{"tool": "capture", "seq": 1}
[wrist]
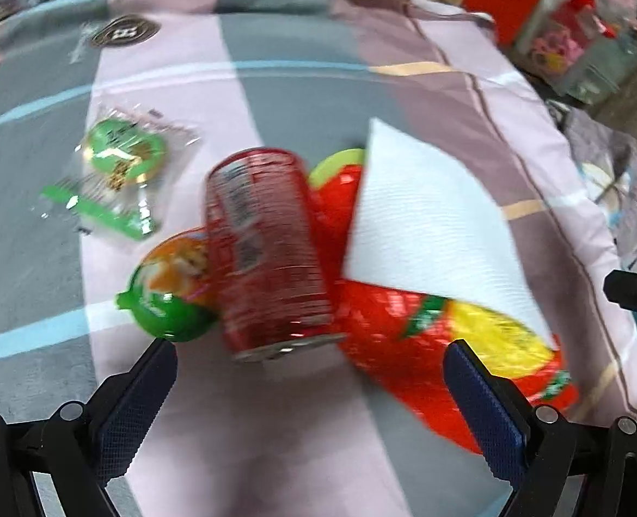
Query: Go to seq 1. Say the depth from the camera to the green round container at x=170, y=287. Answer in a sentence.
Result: The z-distance from the camera to the green round container at x=170, y=287 is 14.6 centimetres.
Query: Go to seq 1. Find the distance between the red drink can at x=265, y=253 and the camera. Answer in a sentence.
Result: Seen from the camera, the red drink can at x=265, y=253 lies at a depth of 13.2 centimetres.
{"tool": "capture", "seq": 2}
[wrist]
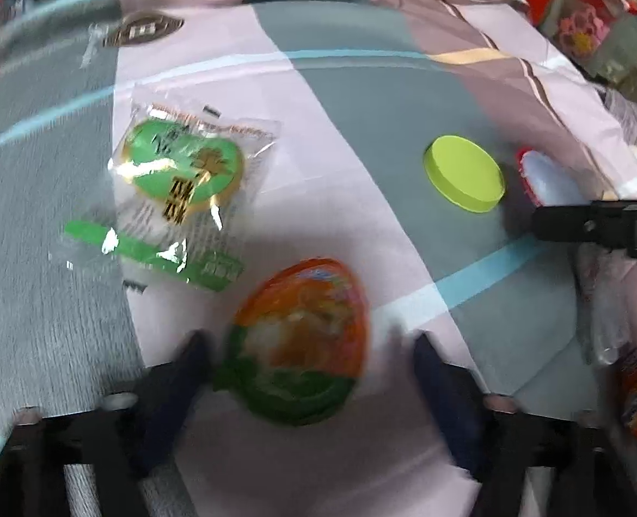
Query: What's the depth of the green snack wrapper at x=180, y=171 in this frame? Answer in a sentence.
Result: The depth of the green snack wrapper at x=180, y=171 is 11.6 centimetres.
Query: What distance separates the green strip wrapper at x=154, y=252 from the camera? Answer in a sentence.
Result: Looking through the camera, the green strip wrapper at x=154, y=252 is about 11.8 centimetres away.
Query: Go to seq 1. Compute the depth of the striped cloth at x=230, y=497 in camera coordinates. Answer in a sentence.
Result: The distance between the lens and the striped cloth at x=230, y=497 is 13.0 centimetres.
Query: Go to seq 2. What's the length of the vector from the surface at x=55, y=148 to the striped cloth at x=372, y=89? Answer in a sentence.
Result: The distance of the surface at x=55, y=148 from the striped cloth at x=372, y=89 is about 22.2 centimetres.
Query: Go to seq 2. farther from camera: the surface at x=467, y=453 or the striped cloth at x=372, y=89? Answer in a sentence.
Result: Comparing how far the surface at x=467, y=453 and the striped cloth at x=372, y=89 are from the camera, the farther is the striped cloth at x=372, y=89.
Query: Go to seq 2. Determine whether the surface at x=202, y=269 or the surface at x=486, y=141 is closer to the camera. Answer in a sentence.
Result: In the comparison between the surface at x=202, y=269 and the surface at x=486, y=141, the closer to the camera is the surface at x=202, y=269.
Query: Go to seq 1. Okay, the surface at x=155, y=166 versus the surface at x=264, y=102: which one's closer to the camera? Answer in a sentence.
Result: From the camera's viewpoint, the closer of the surface at x=155, y=166 and the surface at x=264, y=102 is the surface at x=155, y=166.
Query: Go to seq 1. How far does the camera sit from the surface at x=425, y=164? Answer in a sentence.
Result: The surface at x=425, y=164 lies at roughly 19.6 centimetres from the camera.
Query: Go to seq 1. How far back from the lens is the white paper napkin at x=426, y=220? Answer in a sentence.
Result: The white paper napkin at x=426, y=220 sits 15.5 centimetres from the camera.
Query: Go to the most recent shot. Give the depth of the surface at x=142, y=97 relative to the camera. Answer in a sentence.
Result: The distance from the camera to the surface at x=142, y=97 is 18.1 centimetres.
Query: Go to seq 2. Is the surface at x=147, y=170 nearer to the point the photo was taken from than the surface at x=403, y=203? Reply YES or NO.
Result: YES
